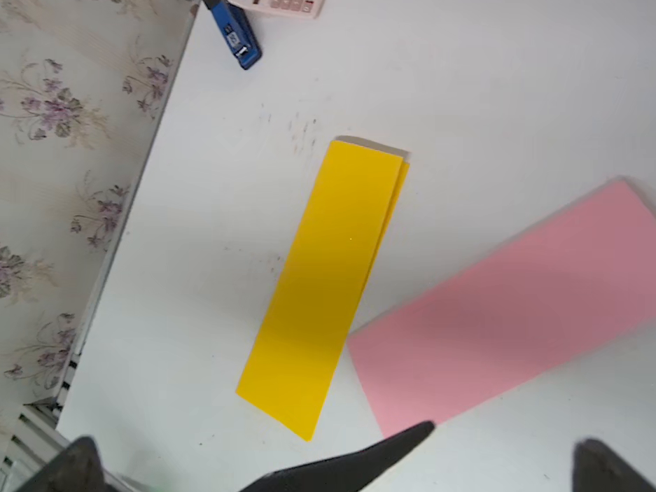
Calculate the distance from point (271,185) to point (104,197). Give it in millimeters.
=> 349 millimeters or so.
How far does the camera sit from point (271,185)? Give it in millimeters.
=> Estimated at 601 millimeters.
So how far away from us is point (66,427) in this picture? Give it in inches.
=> That's 27.1 inches.
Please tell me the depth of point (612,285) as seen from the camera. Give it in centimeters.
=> 40.8 centimeters from the camera.
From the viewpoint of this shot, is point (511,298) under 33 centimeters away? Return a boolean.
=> false
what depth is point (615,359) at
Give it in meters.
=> Its depth is about 0.398 meters.
